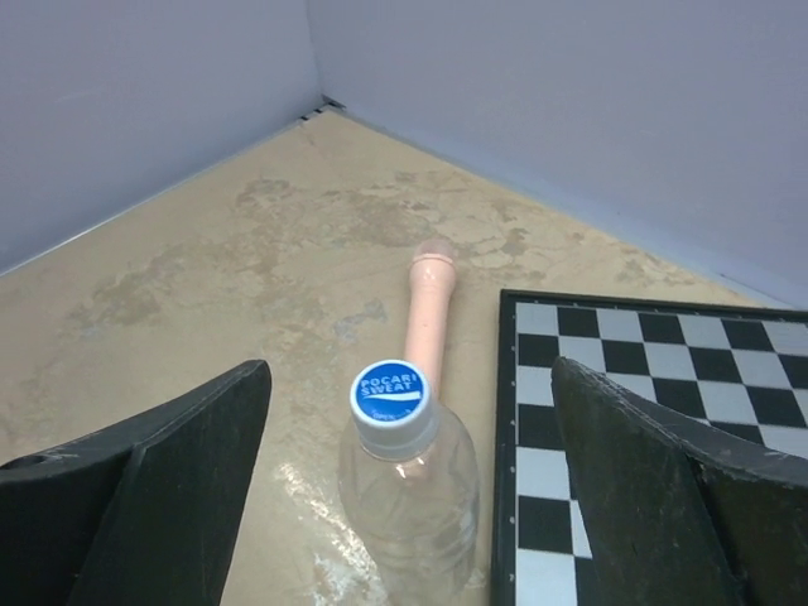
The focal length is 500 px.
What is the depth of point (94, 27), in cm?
54.4
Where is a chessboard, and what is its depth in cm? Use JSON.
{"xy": [727, 366], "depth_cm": 40.1}
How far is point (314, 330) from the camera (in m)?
0.470
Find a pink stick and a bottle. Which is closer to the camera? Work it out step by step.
Pink stick: at (433, 277), depth ≈ 45.3 cm
Bottle: at (408, 463), depth ≈ 18.7 cm
Depths: 18.7 < 45.3
Closer: bottle
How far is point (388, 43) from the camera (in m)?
0.652
